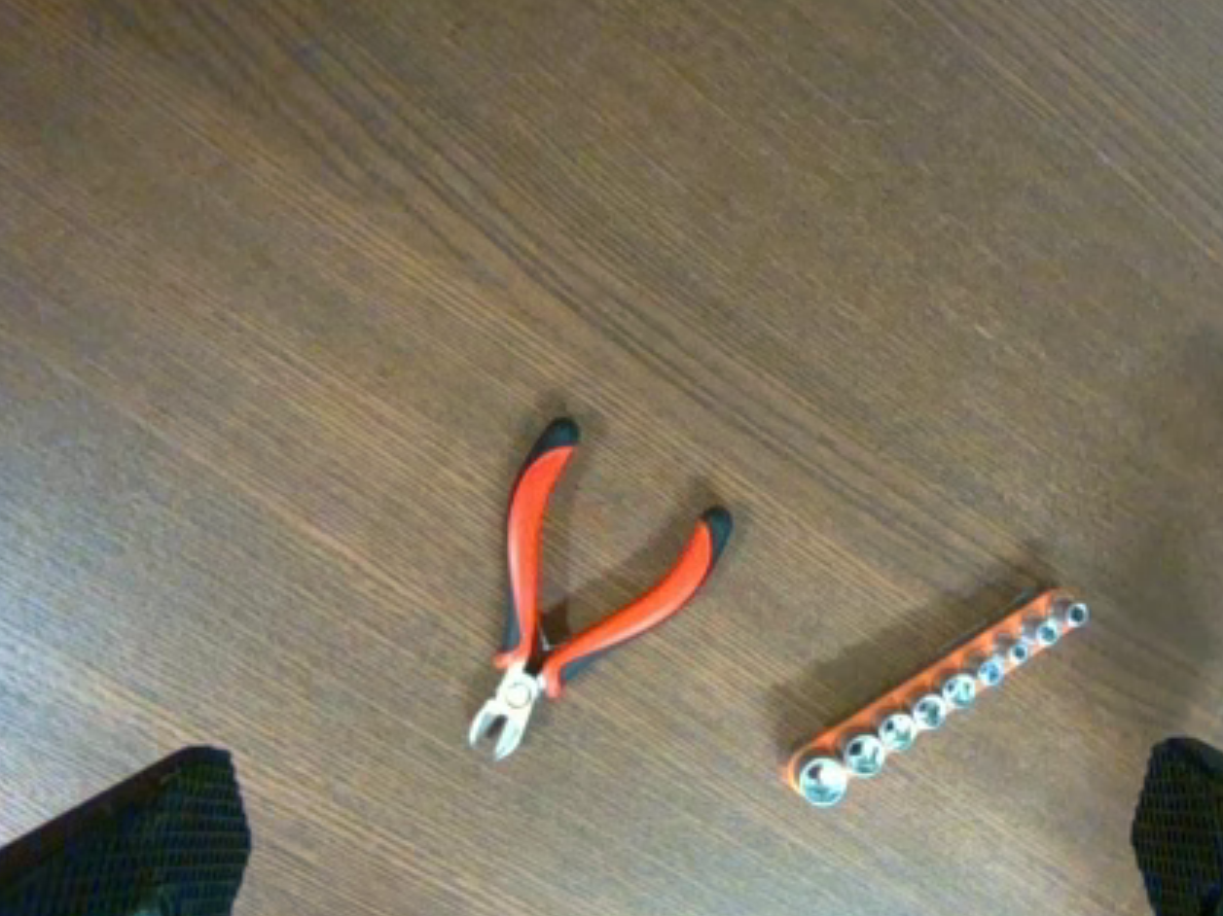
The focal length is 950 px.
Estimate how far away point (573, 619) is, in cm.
31.6
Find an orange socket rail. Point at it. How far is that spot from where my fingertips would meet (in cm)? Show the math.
Where the fingertips would meet: at (689, 795), depth ≈ 9.5 cm
Orange socket rail: at (847, 754), depth ≈ 32.0 cm
Ahead = object depth - fingertip depth = 32.0 - 9.5 = 22.5 cm
Right of the fingertips ≈ 5.1 cm
Down from the fingertips ≈ 6.6 cm
Total distance = sqrt(ahead^2 + right^2 + down^2) = sqrt(22.5^2 + 5.1^2 + 6.6^2) = 24.0 cm
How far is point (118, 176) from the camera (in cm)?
29.5
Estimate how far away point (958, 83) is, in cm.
35.0
